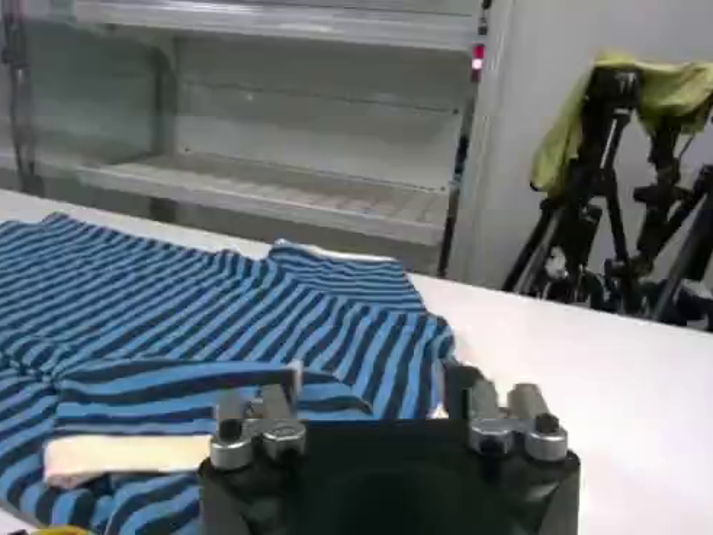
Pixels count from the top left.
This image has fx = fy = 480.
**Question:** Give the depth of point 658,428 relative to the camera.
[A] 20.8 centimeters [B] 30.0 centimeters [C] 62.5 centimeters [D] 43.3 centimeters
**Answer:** B

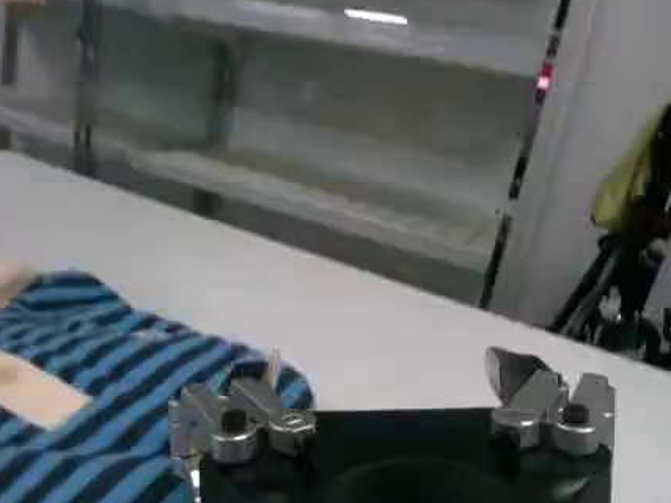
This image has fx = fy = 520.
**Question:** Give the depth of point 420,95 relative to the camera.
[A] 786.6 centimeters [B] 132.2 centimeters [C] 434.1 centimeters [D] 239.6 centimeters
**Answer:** B

